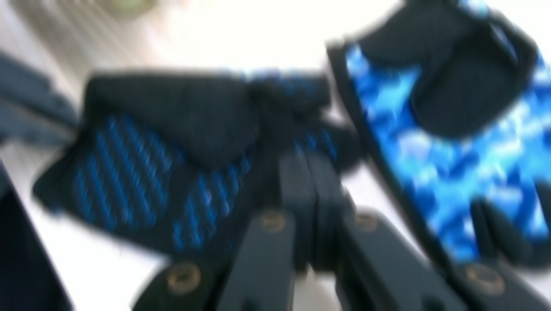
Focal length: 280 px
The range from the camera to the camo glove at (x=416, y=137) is 11 cm.
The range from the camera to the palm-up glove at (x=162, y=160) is 11 cm.
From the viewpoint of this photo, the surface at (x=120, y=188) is 11 cm away.
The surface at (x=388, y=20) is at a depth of 13 cm.
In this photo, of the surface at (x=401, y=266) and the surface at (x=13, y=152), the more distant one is the surface at (x=13, y=152).
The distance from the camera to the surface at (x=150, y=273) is 11 cm.
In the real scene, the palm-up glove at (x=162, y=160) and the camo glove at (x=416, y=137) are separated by 10 cm, point to point.
